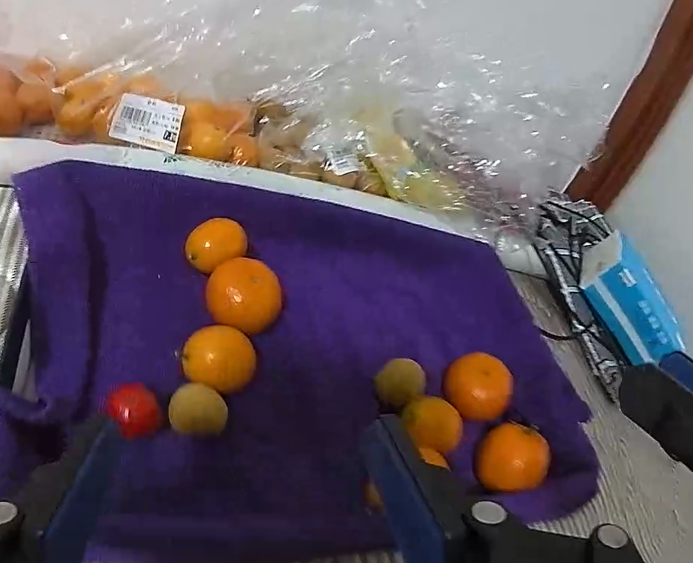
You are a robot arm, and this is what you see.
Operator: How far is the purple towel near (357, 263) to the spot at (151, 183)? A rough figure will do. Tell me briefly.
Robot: Straight line: 15 centimetres.
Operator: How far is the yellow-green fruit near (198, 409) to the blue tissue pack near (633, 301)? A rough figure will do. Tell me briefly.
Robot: Straight line: 42 centimetres.
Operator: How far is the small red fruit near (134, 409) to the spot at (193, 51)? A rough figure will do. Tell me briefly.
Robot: Straight line: 28 centimetres.
